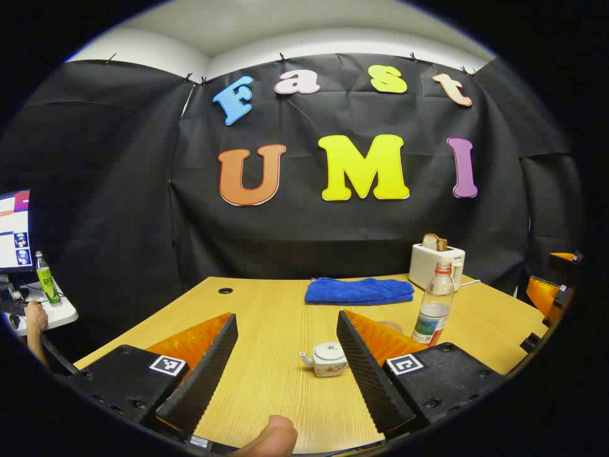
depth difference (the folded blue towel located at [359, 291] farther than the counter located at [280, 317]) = 8.6cm
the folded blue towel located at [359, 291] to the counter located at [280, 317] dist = 24.1cm
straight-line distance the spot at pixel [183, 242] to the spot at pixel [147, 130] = 63.4cm
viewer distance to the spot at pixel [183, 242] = 78.3cm
